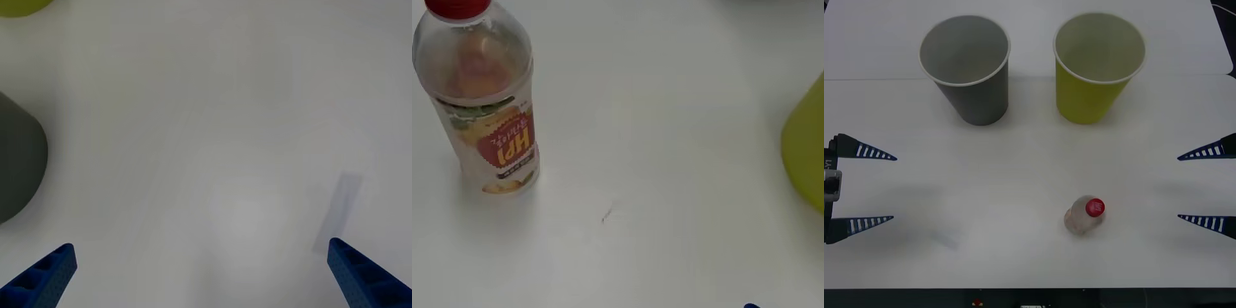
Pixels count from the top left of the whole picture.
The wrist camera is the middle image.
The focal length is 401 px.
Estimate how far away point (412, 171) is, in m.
0.347
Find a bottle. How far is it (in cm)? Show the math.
Pixel: (477, 73)
Edge pixels: (423, 87), (529, 37)
Size in the image = sqrt((529 - 423)**2 + (87 - 37)**2) = 117 px
Real size ~ 6.4 cm
Depth = focal length * real size / size in the image = 401 * 6.4 / 117 = 21.9 cm
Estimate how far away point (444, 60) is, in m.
0.201
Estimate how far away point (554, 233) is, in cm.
34.0
